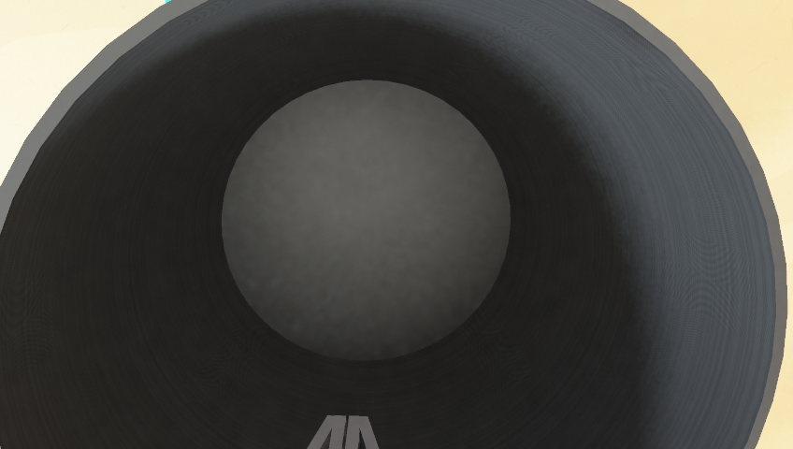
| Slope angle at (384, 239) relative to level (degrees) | 0 |
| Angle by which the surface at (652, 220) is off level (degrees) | 86 |
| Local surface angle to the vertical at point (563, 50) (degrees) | 3 |
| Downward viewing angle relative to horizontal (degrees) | 75 |
